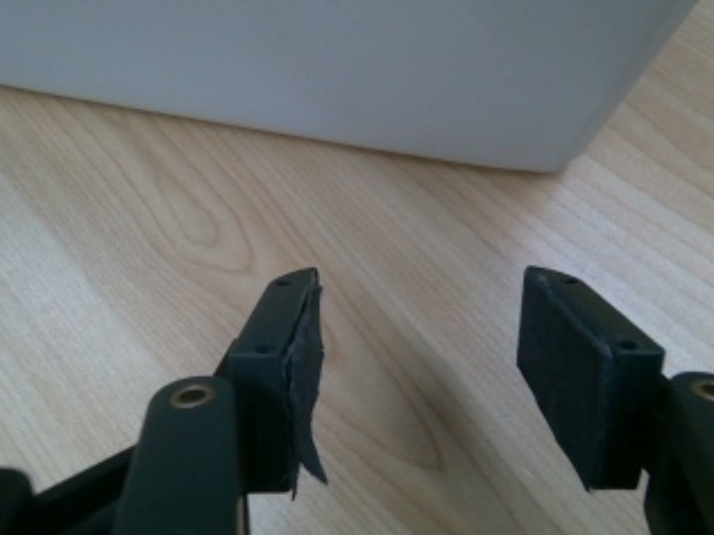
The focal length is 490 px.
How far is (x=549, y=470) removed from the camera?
12.3 cm

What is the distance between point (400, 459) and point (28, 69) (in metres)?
0.16

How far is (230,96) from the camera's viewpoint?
0.14 m

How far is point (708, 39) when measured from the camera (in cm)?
16.2

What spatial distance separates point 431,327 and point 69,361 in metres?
0.10

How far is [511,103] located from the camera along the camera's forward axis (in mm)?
117

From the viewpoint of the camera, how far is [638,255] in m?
0.14

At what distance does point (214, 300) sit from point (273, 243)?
2.4 cm

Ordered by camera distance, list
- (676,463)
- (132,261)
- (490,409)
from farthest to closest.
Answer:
(132,261), (490,409), (676,463)

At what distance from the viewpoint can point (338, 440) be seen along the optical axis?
130 mm

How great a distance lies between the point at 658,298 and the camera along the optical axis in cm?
13.5

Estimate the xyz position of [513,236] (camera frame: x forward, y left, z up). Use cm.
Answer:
(14.4, -4.6, 0.9)

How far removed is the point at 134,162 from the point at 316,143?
0.06 m

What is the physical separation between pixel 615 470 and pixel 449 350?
64 mm

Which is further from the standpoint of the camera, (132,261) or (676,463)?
(132,261)

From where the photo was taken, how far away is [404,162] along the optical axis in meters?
0.15

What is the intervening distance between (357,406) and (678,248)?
0.10 meters

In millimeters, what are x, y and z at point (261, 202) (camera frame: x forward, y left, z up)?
(153, 29, 20)

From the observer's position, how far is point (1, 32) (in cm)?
14.0

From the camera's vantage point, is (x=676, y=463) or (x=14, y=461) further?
(x=14, y=461)

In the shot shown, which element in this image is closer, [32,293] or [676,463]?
[676,463]

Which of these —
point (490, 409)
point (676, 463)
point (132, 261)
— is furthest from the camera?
point (132, 261)

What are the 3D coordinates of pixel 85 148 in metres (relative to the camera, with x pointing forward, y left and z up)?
(0.163, 0.088, 0.039)
